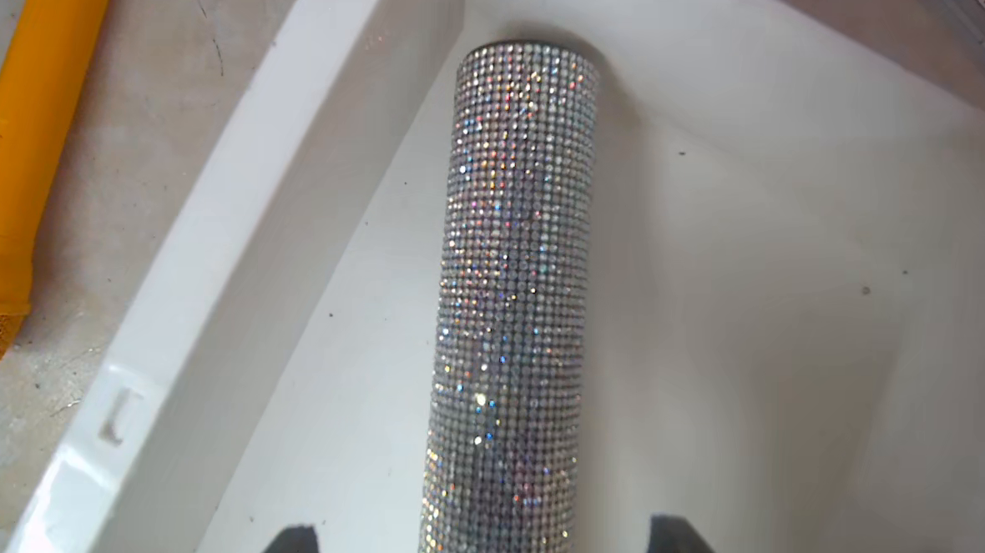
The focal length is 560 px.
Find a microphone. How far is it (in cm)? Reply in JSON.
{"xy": [507, 325], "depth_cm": 14.5}
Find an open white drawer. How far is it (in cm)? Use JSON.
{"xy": [279, 151], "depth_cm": 11.1}
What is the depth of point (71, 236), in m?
0.315
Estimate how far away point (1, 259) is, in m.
0.281
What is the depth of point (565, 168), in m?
0.149
